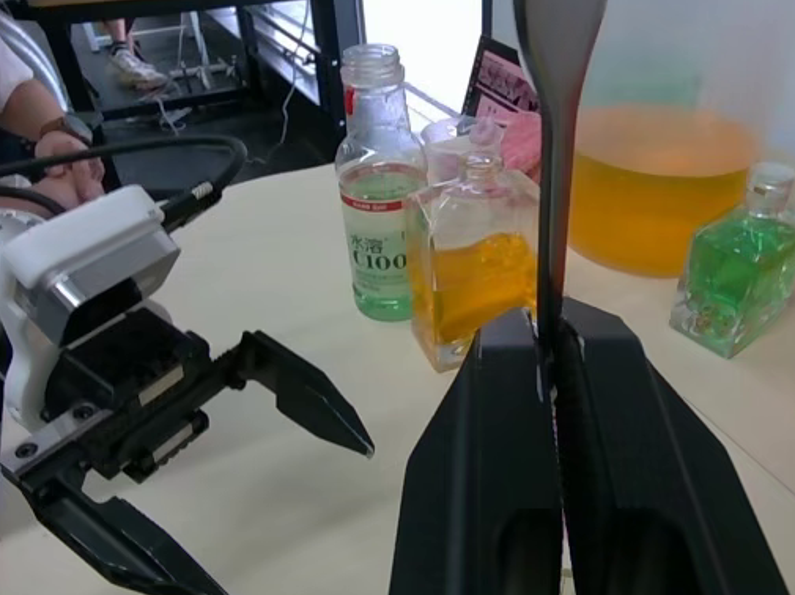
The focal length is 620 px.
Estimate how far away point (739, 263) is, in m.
0.419
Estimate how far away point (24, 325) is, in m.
0.202
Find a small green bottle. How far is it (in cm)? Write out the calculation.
Location: (745, 257)
Edge pixels: (711, 348), (779, 164)
Size in the image = √((779 - 711)² + (348 - 164)²) = 196 px
Actual size ≈ 13.8 cm
Depth = focal length · actual size / size in the image = 620 · 13.8 / 196 = 43.7 cm
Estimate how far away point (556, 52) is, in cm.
8.3
